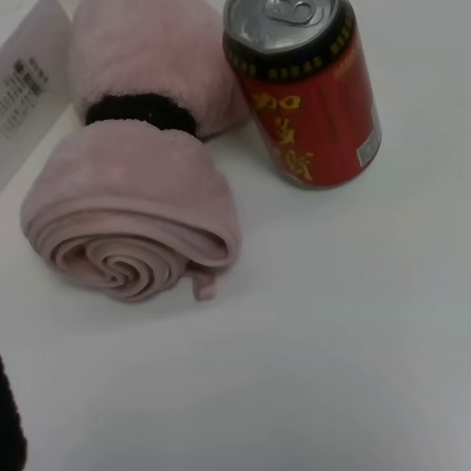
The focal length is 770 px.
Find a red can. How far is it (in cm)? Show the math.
Position in the image: (291, 42)
Opposite edges: (249, 101), (362, 50)
Size in the image = √((362 − 249)² + (101 − 50)²) = 124 px
Physical size ≈ 5.3 cm
Distance = focal length × physical size ÷ size in the image = 770 × 5.3 ÷ 124 = 32.9 cm
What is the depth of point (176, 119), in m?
0.382
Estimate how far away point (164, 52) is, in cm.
39.1
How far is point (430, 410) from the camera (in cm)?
33.0
